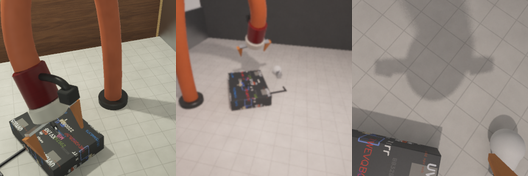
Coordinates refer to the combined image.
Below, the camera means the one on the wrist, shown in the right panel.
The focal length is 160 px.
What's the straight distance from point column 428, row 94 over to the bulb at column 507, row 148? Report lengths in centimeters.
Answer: 13.0 cm
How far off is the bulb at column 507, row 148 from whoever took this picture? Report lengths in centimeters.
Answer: 21.3 cm
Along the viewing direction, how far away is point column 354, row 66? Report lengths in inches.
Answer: 9.7 in
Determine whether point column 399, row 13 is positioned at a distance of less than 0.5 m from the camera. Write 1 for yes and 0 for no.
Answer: 1
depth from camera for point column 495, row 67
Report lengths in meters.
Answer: 0.276 m
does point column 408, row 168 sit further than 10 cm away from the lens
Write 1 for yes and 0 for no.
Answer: 1
